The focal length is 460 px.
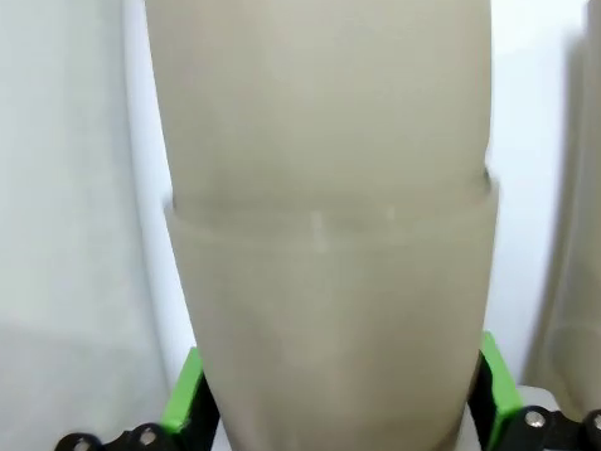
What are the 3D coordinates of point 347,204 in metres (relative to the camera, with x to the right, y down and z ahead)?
(0.006, -0.003, 0.062)

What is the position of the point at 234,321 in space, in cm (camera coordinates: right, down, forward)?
(-1.1, 1.6, 7.3)

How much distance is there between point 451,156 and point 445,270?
1.8cm

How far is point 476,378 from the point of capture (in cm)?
10.9

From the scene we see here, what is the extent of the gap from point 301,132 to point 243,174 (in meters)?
0.010

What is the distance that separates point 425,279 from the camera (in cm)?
6.8

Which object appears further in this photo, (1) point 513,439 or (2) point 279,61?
(1) point 513,439

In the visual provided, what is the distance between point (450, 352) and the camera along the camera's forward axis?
78 mm

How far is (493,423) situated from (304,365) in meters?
0.055

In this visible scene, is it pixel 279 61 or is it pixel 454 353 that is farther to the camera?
pixel 454 353

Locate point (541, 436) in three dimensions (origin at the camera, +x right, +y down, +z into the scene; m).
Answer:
(0.050, 0.044, 0.078)

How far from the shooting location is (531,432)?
0.080 m

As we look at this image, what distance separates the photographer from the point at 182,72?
60mm

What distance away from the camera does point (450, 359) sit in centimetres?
7.9

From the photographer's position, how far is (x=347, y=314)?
0.222 feet

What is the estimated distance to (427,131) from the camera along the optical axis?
6.0cm

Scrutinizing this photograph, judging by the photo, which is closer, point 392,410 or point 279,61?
point 279,61

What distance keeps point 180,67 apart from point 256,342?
44 mm

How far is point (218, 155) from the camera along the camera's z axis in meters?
0.062

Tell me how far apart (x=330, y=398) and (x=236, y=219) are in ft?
0.114

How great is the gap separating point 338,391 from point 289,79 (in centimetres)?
5.0
